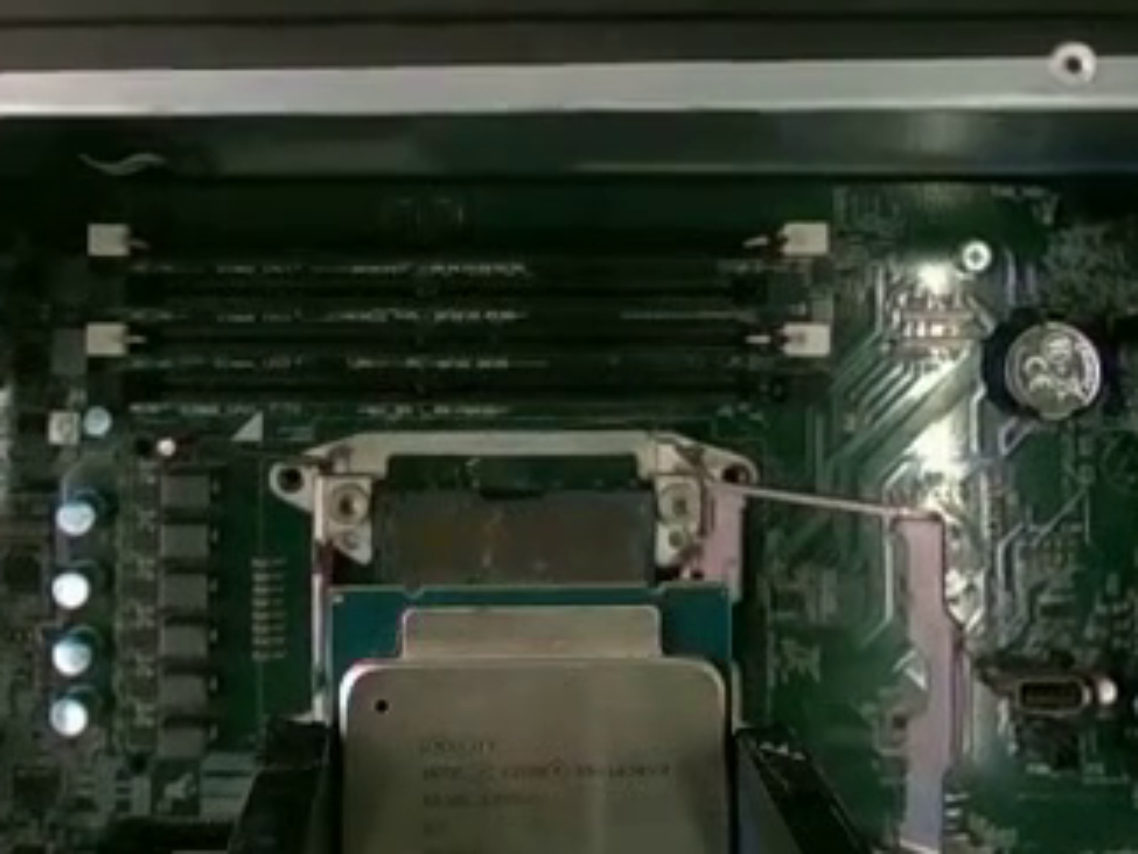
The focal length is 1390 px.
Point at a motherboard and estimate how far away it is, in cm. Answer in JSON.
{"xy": [106, 428], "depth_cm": 29.4}
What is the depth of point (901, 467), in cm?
29.3
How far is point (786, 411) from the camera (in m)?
0.295
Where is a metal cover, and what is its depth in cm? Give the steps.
Location: (533, 803)
Edge pixels: (344, 836), (726, 836)
Size in the image = 726 − 344 = 382 px
True size ≈ 4.0 cm
Distance = focal length × true size / size in the image = 1390 × 4.0 / 382 = 14.6 cm
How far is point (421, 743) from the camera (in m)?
0.146
